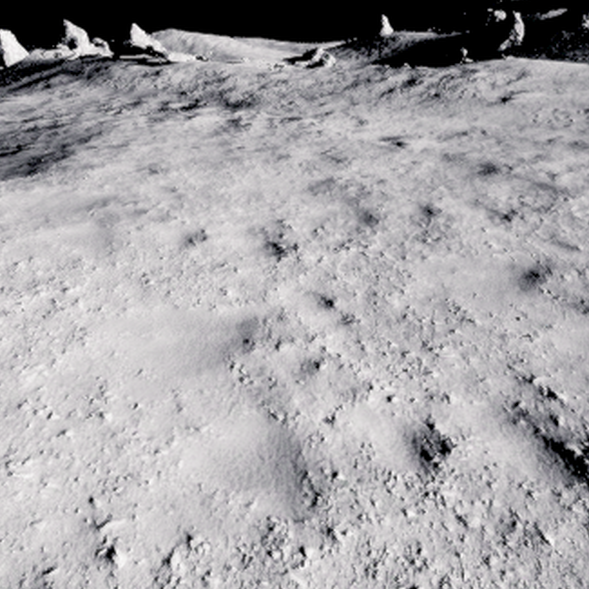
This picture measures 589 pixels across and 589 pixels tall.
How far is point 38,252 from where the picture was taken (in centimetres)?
652

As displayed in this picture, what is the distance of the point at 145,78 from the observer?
28372 millimetres

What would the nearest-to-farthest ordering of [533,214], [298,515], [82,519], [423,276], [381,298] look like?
[82,519] → [298,515] → [381,298] → [423,276] → [533,214]

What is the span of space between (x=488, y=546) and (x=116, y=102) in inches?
880

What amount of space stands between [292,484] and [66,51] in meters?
60.0

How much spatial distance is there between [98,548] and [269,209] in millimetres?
6544

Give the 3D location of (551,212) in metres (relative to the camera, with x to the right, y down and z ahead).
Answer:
(3.93, -1.19, 10.31)

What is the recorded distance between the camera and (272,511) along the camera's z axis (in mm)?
3836

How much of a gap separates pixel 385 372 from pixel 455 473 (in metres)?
1.30

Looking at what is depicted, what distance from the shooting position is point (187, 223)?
8.07 m

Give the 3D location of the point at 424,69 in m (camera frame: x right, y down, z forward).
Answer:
(5.42, -9.72, 28.86)

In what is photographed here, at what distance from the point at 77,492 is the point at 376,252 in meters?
5.46

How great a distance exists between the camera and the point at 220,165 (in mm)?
11611

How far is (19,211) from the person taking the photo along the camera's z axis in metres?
7.77

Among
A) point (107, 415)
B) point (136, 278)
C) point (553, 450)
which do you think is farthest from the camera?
point (136, 278)

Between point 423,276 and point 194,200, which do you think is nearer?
point 423,276

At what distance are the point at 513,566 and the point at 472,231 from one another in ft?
19.9

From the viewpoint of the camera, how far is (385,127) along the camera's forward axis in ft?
60.5

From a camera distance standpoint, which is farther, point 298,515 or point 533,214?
point 533,214

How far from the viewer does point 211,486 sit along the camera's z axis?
3.94m

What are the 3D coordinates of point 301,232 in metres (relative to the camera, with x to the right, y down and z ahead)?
(0.04, -0.81, 8.39)

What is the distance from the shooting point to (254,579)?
3361mm

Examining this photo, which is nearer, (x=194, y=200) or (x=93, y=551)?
(x=93, y=551)
